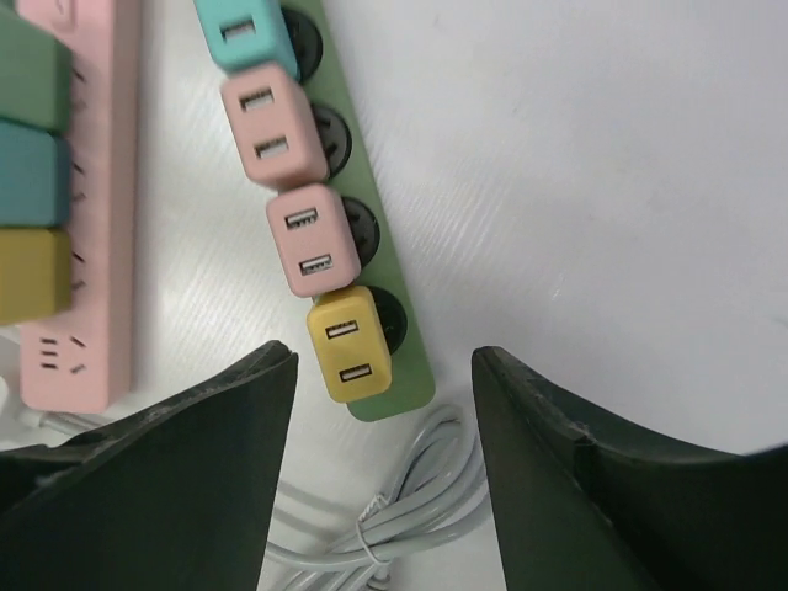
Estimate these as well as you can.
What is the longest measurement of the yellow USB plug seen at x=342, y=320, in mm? Around 43 mm.
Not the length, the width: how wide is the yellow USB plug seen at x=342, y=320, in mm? Around 27 mm.
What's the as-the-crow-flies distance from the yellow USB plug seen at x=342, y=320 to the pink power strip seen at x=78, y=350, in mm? Around 144 mm.
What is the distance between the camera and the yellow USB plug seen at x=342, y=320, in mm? Around 186 mm.
